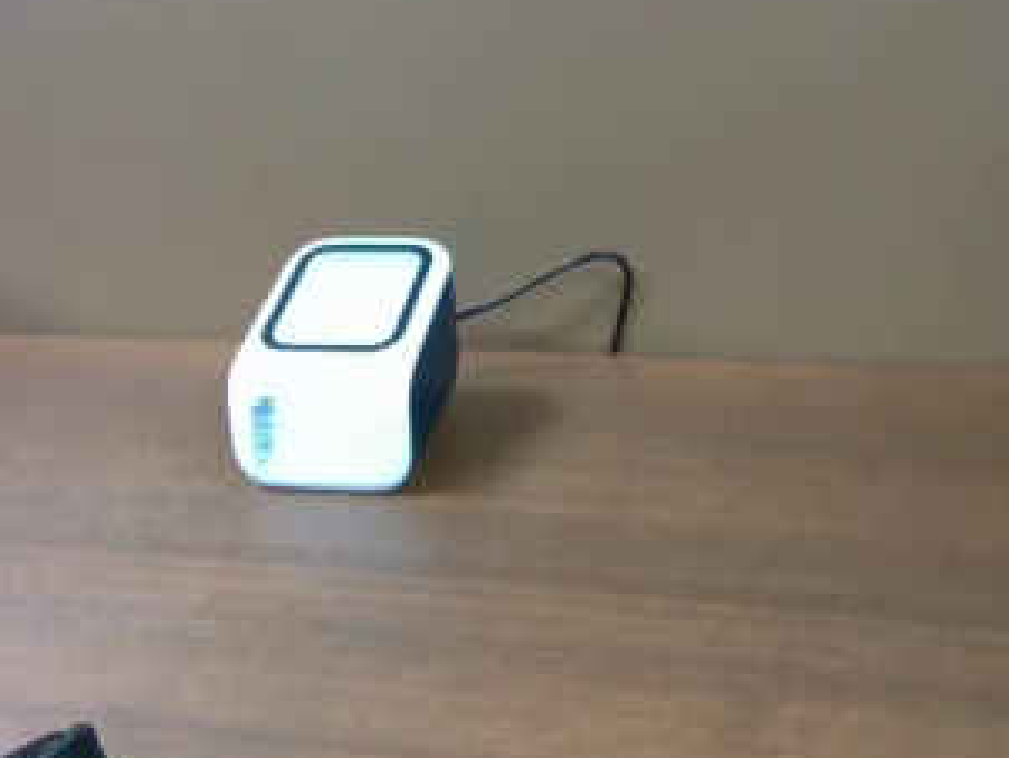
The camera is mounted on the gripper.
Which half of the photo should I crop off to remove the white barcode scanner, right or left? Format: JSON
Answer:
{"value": "left"}
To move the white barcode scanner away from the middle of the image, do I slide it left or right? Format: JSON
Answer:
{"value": "left"}
